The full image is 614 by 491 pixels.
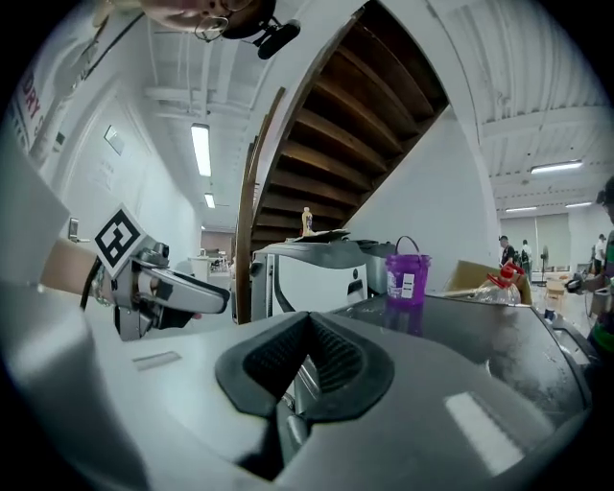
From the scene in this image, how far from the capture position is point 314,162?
116.7cm

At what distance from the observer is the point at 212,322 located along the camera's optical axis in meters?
1.667

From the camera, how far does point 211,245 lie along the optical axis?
4.130 metres

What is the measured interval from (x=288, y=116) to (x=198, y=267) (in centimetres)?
383.5

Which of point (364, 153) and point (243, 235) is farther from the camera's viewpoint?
point (243, 235)

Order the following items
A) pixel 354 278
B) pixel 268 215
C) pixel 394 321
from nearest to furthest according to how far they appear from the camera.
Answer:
1. pixel 394 321
2. pixel 354 278
3. pixel 268 215

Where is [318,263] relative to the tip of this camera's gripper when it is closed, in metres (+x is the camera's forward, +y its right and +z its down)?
(0.494, 0.044, 0.040)

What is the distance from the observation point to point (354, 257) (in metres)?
0.731

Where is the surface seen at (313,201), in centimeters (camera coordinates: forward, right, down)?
(171.5, 3.7, -47.8)

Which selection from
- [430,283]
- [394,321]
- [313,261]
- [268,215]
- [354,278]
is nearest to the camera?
[394,321]

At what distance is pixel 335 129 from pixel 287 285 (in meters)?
1.222

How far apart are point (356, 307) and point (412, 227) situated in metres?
1.315

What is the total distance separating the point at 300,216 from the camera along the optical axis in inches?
72.70

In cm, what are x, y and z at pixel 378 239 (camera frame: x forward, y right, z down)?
(164.4, 82.3, -2.3)

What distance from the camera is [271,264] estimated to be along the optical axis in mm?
740

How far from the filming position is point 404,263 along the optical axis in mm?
436

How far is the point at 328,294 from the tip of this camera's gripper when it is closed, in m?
0.529

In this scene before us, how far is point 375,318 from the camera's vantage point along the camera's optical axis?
357mm

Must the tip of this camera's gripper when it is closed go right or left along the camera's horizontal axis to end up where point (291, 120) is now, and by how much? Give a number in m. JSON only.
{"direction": "left", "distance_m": 0.124}

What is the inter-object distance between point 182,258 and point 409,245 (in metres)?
4.230

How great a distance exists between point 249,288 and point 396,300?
4.881ft

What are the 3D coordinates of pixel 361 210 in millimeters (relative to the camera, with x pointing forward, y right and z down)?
(1838, 678, -408)

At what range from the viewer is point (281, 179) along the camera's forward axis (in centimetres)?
124.7

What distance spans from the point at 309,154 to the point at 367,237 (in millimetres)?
1193

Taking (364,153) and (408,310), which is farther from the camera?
(364,153)

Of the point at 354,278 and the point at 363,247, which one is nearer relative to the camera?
the point at 354,278

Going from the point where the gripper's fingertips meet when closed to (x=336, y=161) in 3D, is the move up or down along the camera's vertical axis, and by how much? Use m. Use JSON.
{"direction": "up", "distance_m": 0.836}
